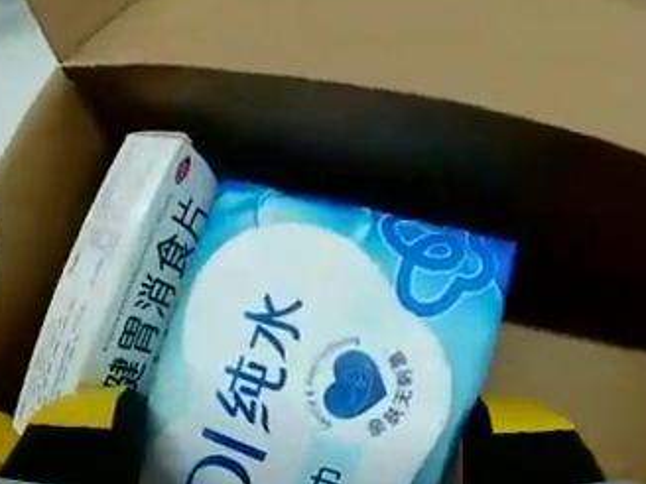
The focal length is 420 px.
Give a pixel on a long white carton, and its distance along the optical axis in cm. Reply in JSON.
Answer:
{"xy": [113, 262], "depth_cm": 11.3}

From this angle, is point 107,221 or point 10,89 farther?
point 10,89

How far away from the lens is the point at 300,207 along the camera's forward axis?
0.122 meters

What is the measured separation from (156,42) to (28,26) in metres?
0.377

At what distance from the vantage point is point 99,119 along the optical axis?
136 millimetres

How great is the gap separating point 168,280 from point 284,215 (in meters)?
0.041

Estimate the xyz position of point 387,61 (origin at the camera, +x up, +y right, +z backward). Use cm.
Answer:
(4.3, 1.6, -9.3)

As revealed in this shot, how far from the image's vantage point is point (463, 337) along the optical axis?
0.101 meters

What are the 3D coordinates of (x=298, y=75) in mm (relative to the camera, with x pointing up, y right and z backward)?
(40, -5, -93)

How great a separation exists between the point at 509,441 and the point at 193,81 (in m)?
0.125

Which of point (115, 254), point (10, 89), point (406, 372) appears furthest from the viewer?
point (10, 89)

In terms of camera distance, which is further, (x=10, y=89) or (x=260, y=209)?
(x=10, y=89)

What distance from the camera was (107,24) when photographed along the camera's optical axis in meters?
0.129

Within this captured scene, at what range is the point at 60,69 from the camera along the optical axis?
0.118 meters

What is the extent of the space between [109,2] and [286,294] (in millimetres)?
136

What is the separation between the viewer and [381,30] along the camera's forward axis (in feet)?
0.338

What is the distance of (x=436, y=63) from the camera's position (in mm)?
92

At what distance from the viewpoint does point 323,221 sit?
0.386 feet

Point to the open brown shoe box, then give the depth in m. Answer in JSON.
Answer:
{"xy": [452, 26], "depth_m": 0.103}
